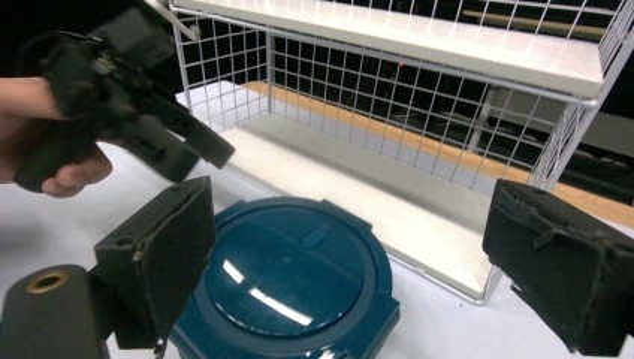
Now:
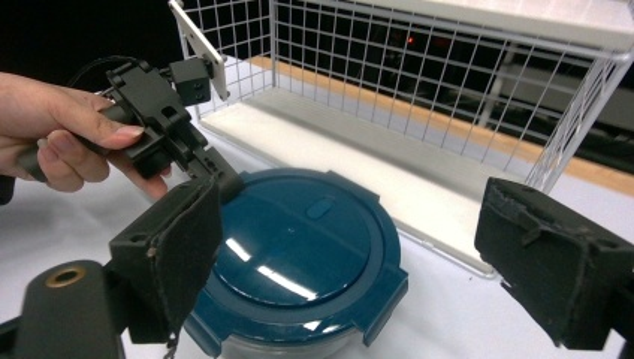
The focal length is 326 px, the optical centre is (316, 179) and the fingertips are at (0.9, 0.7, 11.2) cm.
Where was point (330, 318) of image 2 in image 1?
[325, 348]
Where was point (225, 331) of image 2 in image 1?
out of view
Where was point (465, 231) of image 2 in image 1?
[457, 257]
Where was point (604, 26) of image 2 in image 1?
[573, 75]
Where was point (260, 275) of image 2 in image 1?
[256, 303]
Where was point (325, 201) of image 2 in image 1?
[320, 230]
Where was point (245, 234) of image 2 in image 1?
[242, 261]
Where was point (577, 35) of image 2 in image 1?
[551, 82]
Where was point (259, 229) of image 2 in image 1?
[255, 258]
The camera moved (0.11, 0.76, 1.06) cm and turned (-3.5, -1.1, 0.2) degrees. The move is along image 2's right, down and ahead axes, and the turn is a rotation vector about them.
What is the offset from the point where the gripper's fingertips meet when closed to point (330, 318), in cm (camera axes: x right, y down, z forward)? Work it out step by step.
Match in image 1: (325, 348)
Lens distortion: small
Corrected for the turn = (325, 348) rotated by (3.5, 1.1, -0.2) degrees = (331, 324)
Disparity in y = 324 - 318 = 6 px, too small to triangulate
Estimated depth ≈ 17.4 cm
Right of the camera = (x - centre x) × depth / focal length = (330 - 316) × 17.4 / 326 = 0.7 cm
Down from the camera = (y - centre y) × depth / focal length = (318 - 179) × 17.4 / 326 = 7.4 cm
From the fingertips = (right, down, depth) - fingertips = (0.7, 7.4, 17.4) - (0.9, 0.7, 11.2) = (-0.2, 6.7, 6.2) cm
Between the fingers? no
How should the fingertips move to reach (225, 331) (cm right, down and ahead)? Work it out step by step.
Match in image 1: out of view, so can't triangulate
Estimated depth ≈ 16.5 cm
Right of the camera = (x - centre x) × depth / focal length = (225 - 316) × 16.5 / 326 = -4.6 cm
Down from the camera = (y - centre y) × depth / focal length = (331 - 179) × 16.5 / 326 = 7.7 cm
From the fingertips = (right, down, depth) - fingertips = (-4.6, 7.7, 16.5) - (0.9, 0.7, 11.2) = (-5.5, 7.0, 5.3) cm
Between the fingers? no
